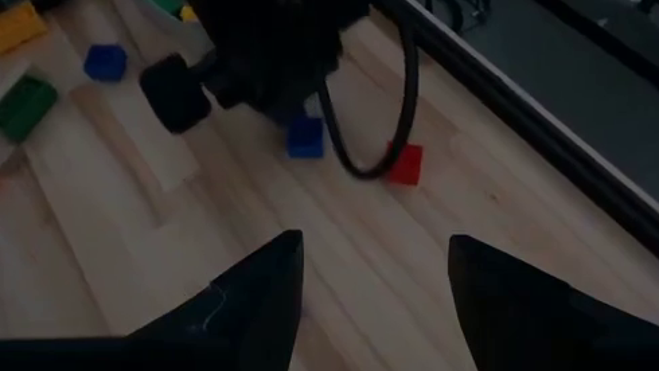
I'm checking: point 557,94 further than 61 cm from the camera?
yes

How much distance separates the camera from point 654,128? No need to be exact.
It's roughly 130 cm from the lens.

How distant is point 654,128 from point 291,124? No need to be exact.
They're about 138 cm apart.

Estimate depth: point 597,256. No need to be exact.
Roughly 35 cm from the viewpoint.

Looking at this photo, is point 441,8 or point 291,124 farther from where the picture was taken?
It's point 441,8.

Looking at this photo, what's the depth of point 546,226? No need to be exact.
About 37 cm from the camera.

